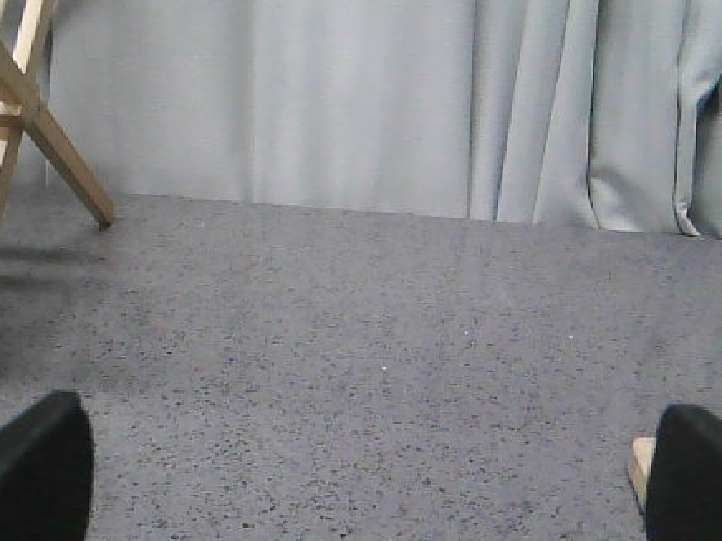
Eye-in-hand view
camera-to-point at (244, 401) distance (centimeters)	46.9
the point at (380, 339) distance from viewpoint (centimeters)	53.5
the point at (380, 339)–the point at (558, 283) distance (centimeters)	16.8
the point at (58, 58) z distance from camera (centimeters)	66.7
